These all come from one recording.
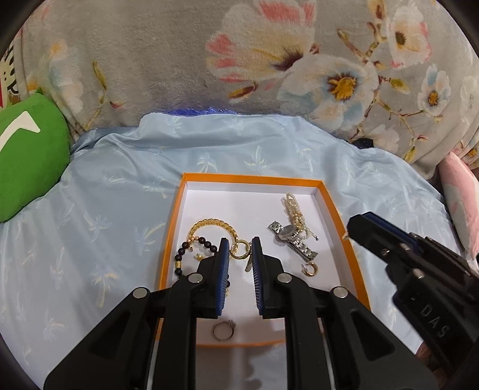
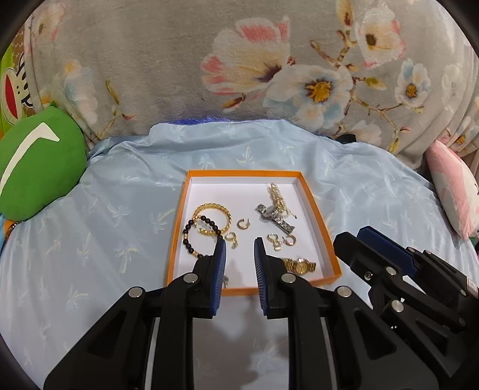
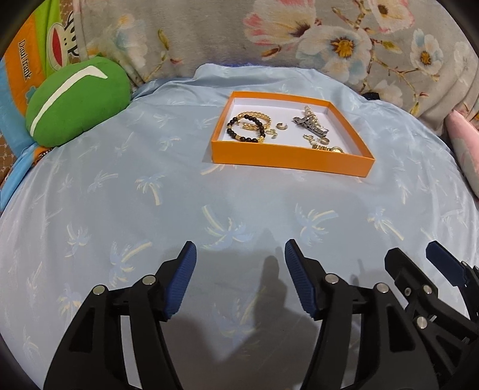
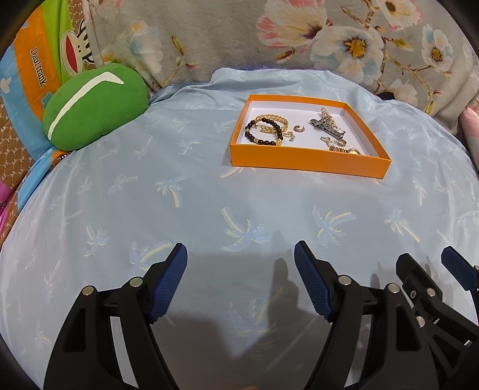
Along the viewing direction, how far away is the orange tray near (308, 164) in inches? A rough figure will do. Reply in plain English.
8 inches or so.
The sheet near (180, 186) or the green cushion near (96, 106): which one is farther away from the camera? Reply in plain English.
The green cushion, it's more distant.
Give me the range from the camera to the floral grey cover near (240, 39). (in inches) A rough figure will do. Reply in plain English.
The floral grey cover near (240, 39) sits about 14 inches away.
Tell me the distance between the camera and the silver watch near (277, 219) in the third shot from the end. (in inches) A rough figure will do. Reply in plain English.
11 inches or so.
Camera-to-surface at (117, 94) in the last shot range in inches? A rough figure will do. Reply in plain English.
Approximately 14 inches.
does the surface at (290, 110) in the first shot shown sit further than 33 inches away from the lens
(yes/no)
no
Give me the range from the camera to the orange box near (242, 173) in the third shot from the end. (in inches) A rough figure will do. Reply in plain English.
It's roughly 13 inches from the lens.
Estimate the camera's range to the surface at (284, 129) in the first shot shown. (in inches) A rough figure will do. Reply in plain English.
Around 12 inches.
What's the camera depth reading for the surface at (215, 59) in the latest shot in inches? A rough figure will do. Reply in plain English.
16 inches or so.
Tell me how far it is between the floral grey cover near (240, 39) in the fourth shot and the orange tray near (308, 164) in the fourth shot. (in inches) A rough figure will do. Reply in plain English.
Around 16 inches.
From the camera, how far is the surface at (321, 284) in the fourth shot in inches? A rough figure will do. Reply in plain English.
Estimated at 3 inches.
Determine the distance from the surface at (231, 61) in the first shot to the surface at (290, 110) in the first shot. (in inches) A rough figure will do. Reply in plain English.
Roughly 6 inches in a straight line.
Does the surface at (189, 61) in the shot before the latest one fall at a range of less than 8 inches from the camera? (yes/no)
no
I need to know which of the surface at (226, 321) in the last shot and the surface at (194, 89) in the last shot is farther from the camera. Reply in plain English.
The surface at (194, 89) in the last shot is further away.
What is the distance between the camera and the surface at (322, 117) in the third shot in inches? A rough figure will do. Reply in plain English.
Depth: 13 inches.
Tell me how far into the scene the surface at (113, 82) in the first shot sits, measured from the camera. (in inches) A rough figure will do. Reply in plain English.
The depth is 10 inches.
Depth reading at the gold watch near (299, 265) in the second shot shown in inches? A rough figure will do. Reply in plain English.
Looks like 8 inches.
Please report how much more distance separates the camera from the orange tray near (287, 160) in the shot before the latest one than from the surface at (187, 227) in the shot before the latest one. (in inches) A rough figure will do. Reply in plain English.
Roughly 2 inches farther from the camera.
